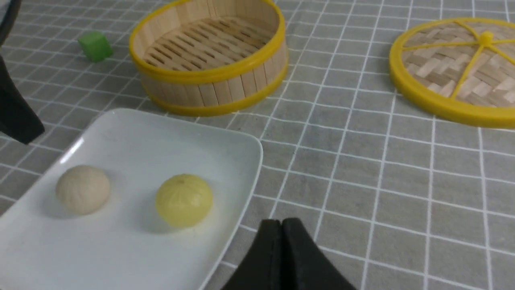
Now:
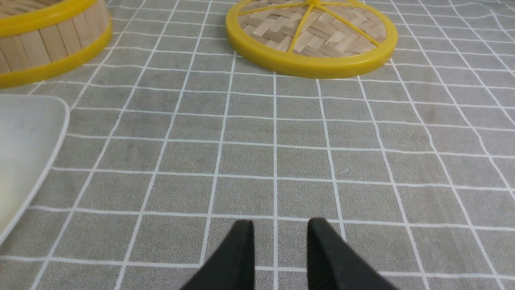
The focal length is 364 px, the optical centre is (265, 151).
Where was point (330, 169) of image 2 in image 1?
[485, 235]
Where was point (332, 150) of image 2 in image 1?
[489, 214]
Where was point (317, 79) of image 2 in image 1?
[479, 128]
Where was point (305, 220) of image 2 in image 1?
[454, 283]
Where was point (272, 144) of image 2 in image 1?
[427, 198]
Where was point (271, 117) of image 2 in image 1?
[427, 168]
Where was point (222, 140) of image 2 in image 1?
[379, 187]
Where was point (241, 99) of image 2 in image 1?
[398, 144]
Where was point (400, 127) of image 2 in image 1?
out of view
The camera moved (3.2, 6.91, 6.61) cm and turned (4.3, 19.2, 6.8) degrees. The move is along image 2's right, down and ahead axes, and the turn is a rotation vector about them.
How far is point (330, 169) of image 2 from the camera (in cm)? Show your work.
Same point in image 1: (485, 235)
Lens distortion: small
Without the rotation = (485, 235) rotated by (-4.3, -19.2, -6.8) degrees = (353, 234)
Shift in y = 234 - 169 = 65 px
Pixels from centre = 234 - 151 = 83 px
Depth = (focal length · move down - pixels from centre · move ahead) / shift = (364 · 6.91 - 83 · 6.61) / 65 = (2515.24 - 548.63) / 65 = 1966.61 / 65 = 30.3 cm
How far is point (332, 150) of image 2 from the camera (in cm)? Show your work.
Same point in image 1: (489, 214)
Lens distortion: small
Without the rotation = (489, 214) rotated by (-4.3, -19.2, -6.8) degrees = (353, 215)
Shift in y = 215 - 150 = 65 px
Pixels from centre = 215 - 151 = 64 px
Depth = (focal length · move down - pixels from centre · move ahead) / shift = (364 · 6.91 - 64 · 6.61) / 65 = (2515.24 - 423.04) / 65 = 2092.2 / 65 = 32.2 cm
